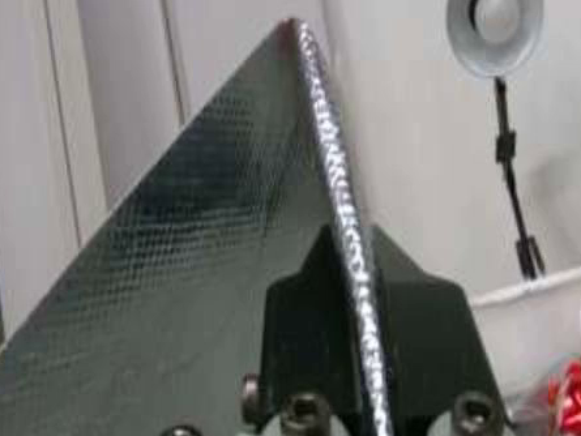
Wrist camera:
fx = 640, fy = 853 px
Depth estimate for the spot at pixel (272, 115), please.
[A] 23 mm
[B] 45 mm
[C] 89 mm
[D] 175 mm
[D] 175 mm

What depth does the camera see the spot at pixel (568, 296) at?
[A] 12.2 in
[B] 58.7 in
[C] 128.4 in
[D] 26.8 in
[D] 26.8 in

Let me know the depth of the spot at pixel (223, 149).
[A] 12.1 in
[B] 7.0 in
[B] 7.0 in

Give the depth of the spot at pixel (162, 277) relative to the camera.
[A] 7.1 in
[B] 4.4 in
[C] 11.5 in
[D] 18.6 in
[A] 7.1 in

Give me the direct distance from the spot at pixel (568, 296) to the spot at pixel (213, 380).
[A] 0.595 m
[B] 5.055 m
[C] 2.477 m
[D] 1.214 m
[A] 0.595 m

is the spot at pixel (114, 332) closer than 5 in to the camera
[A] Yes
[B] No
[B] No

